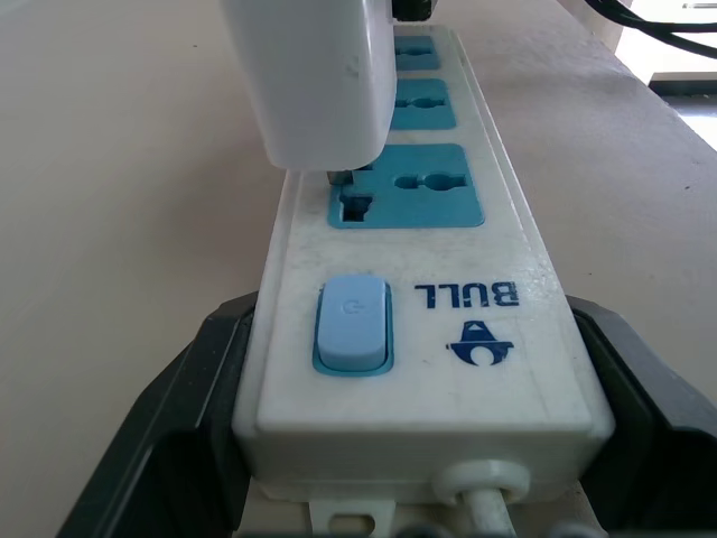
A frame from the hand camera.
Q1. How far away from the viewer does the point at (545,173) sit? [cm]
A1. ~16.2 cm

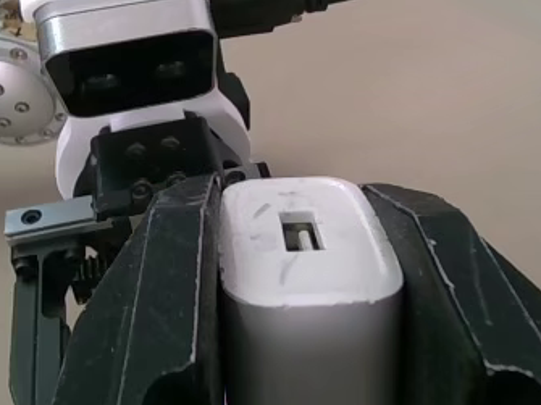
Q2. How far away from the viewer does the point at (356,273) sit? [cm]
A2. ~7.7 cm

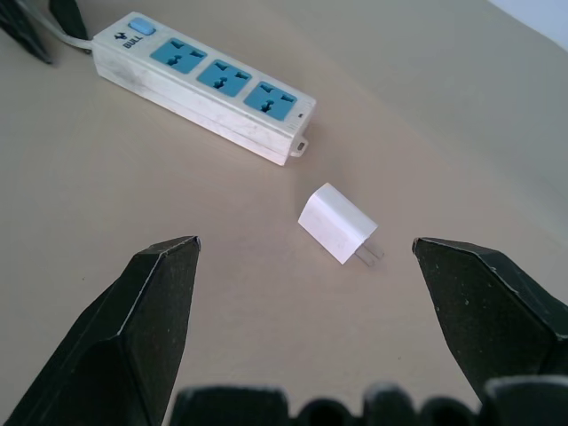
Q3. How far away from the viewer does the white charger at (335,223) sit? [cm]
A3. ~24.6 cm

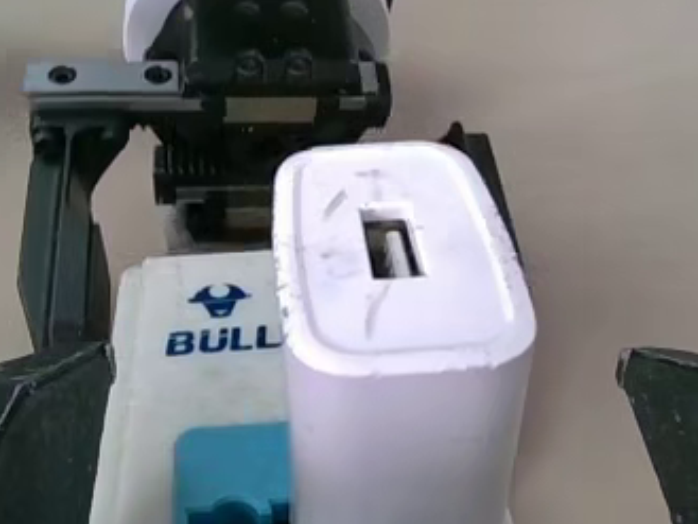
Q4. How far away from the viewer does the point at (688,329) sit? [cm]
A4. ~19.2 cm

